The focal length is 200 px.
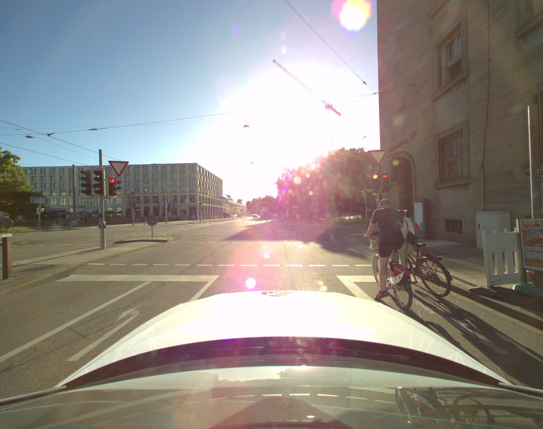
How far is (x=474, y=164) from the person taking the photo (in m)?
7.64

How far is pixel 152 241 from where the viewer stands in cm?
1147

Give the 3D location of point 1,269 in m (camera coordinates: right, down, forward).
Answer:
(-7.96, 1.60, 5.90)

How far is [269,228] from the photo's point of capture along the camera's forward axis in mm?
21491

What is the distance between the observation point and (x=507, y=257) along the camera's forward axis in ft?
12.1

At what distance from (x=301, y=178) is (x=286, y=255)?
4085 centimetres

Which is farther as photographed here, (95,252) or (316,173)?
(316,173)

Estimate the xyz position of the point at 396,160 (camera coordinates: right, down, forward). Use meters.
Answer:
(7.68, -3.28, 12.86)

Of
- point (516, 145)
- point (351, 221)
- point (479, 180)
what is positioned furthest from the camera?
point (351, 221)

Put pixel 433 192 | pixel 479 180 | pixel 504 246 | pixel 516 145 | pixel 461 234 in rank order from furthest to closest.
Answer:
pixel 433 192, pixel 461 234, pixel 479 180, pixel 516 145, pixel 504 246

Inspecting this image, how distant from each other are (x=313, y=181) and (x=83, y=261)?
43.6 m

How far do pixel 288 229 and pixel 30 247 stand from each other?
686 inches

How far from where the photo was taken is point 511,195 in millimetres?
6444

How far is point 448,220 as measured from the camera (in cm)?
899

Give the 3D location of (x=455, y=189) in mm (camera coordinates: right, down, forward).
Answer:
(7523, -992, 8482)

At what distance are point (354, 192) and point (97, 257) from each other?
43.3 metres

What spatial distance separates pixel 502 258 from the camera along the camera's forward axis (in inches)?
145

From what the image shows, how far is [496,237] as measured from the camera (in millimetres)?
3689

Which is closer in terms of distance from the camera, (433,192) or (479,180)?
(479,180)

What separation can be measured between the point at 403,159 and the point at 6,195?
60300mm

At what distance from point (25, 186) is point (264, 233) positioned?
49636 millimetres

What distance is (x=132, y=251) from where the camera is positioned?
862 cm

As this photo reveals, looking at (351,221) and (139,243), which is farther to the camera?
(351,221)
